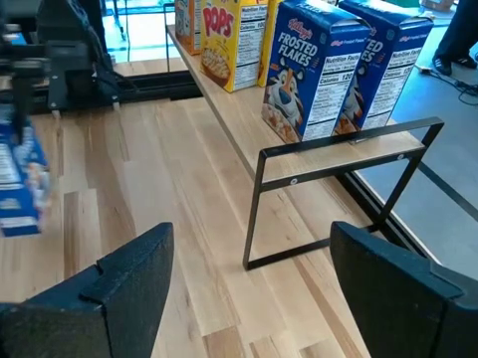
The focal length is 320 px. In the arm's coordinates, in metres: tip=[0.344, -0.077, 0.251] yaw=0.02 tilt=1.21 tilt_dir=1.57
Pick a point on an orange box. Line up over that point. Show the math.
Orange box: pixel (193, 15)
Where the gripper would land: below the picture
Gap right in the picture ≈ -0.055 m
Gap up in the picture ≈ 0.403 m
Picture right, in the arm's axes = (cos(yaw), sin(yaw)) = (cos(0.02), sin(0.02)) = (1.000, 0.020)
Picture up, in the arm's axes = (-sin(yaw), cos(yaw)) = (-0.020, 1.000)
Move = gap right × picture right + gap up × picture up = -0.055 × (1.000, 0.020) + 0.403 × (-0.020, 1.000) = (-0.063, 0.402) m
New position = tip + move = (0.344, -0.077) + (-0.063, 0.402) = (0.281, 0.325) m
Length of the move = √((-0.063)² + 0.402²) = 0.407 m
Lined up before the move (within 0.02 m)? 0.407 ≥ 0.02, so no
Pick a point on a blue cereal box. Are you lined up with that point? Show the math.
Blue cereal box: pixel (399, 34)
Where the gripper would land: below the picture
Gap right in the picture ≈ 0.130 m
Gap up in the picture ≈ 0.206 m
Picture right, in the arm's axes = (cos(yaw), sin(yaw)) = (cos(0.02), sin(0.02)) = (1.000, 0.020)
Picture up, in the arm's axes = (-sin(yaw), cos(yaw)) = (-0.020, 1.000)
Move = gap right × picture right + gap up × picture up = 0.130 × (1.000, 0.020) + 0.206 × (-0.020, 1.000) = (0.126, 0.209) m
New position = tip + move = (0.344, -0.077) + (0.126, 0.209) = (0.470, 0.132) m
Length of the move = √(0.126² + 0.209²) = 0.244 m
Lined up (within 0.02 m)? 0.244 ≥ 0.02, so no
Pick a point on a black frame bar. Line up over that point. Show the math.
Black frame bar: pixel (376, 209)
Where the gripper would land: below the picture
Gap right in the picture ≈ 0.215 m
Gap up in the picture ≈ 0.246 m
Picture right, in the arm's axes = (cos(yaw), sin(yaw)) = (cos(0.02), sin(0.02)) = (1.000, 0.020)
Picture up, in the arm's axes = (-sin(yaw), cos(yaw)) = (-0.020, 1.000)
Move = gap right × picture right + gap up × picture up = 0.215 × (1.000, 0.020) + 0.246 × (-0.020, 1.000) = (0.210, 0.250) m
New position = tip + move = (0.344, -0.077) + (0.210, 0.250) = (0.554, 0.173) m
Length of the move = √(0.210² + 0.250²) = 0.326 m
Lined up before the move (within 0.02 m)? 0.326 ≥ 0.02, so no
